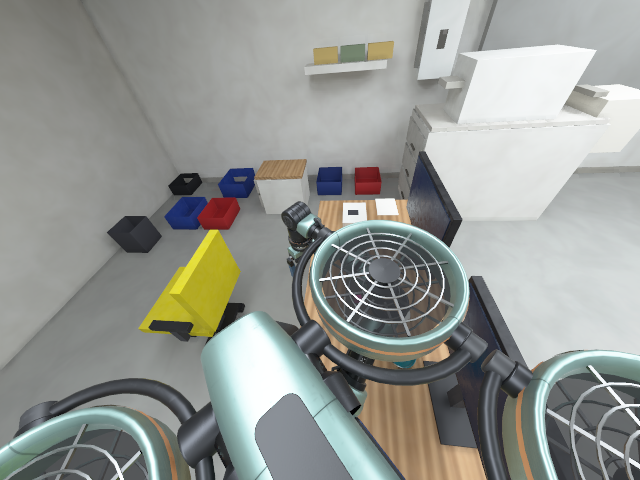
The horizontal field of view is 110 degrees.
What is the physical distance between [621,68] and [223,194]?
4.797m

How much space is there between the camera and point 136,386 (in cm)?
29.1

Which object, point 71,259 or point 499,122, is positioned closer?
point 499,122

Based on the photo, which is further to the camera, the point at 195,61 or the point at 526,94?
the point at 195,61

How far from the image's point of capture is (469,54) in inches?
76.13

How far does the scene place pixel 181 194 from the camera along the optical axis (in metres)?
3.652

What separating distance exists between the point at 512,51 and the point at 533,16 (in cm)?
67.0

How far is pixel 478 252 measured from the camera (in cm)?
236.1

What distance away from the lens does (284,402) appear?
8.96 inches

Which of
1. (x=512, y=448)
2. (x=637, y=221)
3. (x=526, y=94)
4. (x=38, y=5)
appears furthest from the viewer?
(x=637, y=221)

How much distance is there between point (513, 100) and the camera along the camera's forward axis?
188.9 centimetres

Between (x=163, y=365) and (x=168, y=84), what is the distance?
328.4 centimetres

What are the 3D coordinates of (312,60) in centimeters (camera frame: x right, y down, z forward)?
(-8.7, -207.1, 259.9)

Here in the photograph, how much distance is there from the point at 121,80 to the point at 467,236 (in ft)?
15.230

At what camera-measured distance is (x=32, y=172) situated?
6.766 ft

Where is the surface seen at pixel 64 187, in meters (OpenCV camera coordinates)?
(-2.604, -0.535, 2.296)

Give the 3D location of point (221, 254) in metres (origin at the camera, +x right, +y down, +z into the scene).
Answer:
(-0.660, 0.097, 1.510)

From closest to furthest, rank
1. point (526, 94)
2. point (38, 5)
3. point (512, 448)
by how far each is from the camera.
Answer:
point (512, 448)
point (526, 94)
point (38, 5)

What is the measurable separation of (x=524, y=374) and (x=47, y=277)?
135.76 inches

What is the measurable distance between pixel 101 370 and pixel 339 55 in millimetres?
3784

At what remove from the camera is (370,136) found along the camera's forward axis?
10.278 feet

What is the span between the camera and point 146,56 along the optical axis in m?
2.717
